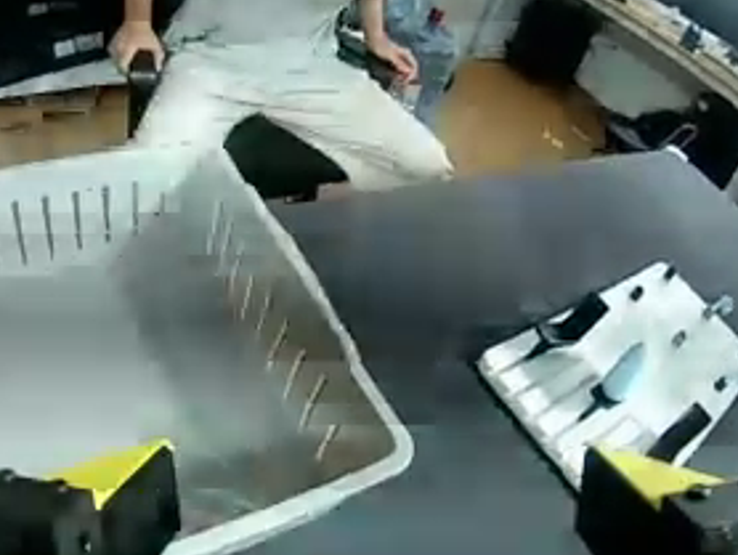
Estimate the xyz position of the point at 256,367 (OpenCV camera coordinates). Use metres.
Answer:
(-0.067, 0.054, 0.325)

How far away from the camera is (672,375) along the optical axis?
419mm

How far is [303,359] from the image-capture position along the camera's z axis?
289 millimetres

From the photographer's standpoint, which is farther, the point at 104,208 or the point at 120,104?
the point at 120,104

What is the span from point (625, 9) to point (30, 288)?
257.4 centimetres

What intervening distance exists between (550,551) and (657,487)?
247 millimetres

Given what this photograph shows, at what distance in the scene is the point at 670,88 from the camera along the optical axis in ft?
7.977

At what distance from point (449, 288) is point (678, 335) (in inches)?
8.70

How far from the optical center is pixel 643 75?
100.32 inches

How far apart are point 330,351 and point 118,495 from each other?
19.0 cm

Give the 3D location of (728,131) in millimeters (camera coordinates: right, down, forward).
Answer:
(1475, -579, 1890)

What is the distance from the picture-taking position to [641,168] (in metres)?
0.729

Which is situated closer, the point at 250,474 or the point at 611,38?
the point at 250,474

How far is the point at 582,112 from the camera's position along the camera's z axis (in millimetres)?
2768

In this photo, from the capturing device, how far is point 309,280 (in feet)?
0.931

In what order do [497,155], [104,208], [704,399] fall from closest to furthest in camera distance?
[104,208]
[704,399]
[497,155]

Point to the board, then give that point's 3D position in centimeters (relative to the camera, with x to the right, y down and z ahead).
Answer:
(667, 338), at (26.9, 5.8, 45.3)

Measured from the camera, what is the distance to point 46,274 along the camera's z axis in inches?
12.88
